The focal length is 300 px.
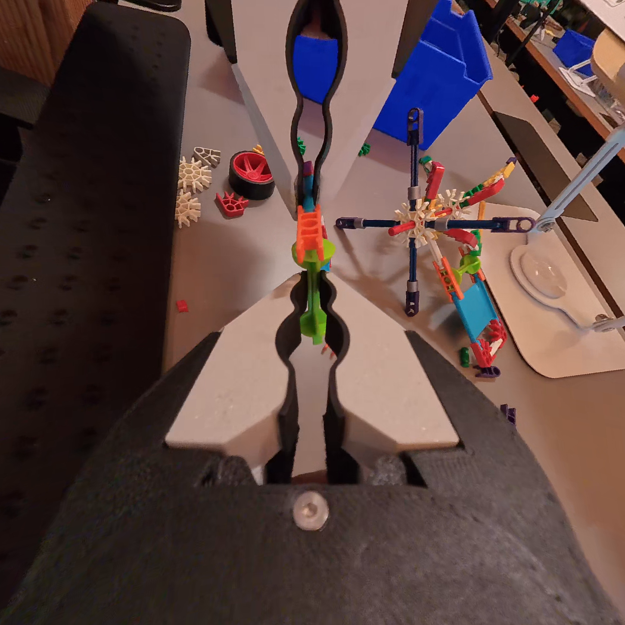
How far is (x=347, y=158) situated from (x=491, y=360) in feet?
0.708

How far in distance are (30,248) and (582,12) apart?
129.39 inches

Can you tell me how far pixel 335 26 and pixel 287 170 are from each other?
5.5 cm

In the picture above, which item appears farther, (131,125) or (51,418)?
(131,125)

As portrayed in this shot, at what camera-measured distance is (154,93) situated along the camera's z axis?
0.269 metres

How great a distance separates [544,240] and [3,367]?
20.69 inches

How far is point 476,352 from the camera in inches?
9.87

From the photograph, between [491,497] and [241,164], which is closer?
[491,497]

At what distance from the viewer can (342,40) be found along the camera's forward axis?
0.107 meters

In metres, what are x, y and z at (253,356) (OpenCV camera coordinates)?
(-0.017, 0.012, 0.086)

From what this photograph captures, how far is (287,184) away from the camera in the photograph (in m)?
0.135

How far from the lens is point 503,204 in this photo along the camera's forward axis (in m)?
0.408

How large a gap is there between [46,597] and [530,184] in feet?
1.990

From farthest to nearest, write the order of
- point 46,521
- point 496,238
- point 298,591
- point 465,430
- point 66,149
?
1. point 496,238
2. point 66,149
3. point 46,521
4. point 465,430
5. point 298,591

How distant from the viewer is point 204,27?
0.376 metres

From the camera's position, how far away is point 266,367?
0.082 meters

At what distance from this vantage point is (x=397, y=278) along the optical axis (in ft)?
0.942

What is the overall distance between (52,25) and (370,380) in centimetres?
80.3

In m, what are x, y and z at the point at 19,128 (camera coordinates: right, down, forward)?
(-0.530, -0.334, 0.537)

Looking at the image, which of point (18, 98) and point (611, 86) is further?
point (18, 98)

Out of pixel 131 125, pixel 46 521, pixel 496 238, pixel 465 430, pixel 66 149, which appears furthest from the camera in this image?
pixel 496 238

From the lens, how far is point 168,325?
205 millimetres

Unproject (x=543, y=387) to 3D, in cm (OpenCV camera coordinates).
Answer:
(21.5, 6.9, 28.1)
